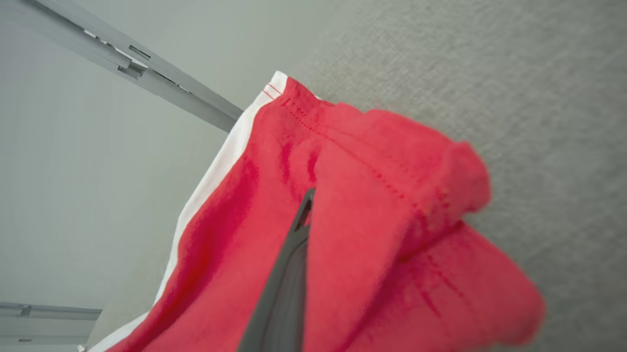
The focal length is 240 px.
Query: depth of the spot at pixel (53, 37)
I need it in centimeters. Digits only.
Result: 38.4
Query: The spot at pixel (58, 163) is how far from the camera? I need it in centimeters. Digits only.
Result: 51.5
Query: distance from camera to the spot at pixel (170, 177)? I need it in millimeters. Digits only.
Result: 634
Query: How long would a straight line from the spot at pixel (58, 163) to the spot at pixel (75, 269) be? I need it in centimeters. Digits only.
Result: 41.8
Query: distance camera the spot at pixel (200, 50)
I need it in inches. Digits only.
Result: 18.3
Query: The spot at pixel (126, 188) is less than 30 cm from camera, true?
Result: No
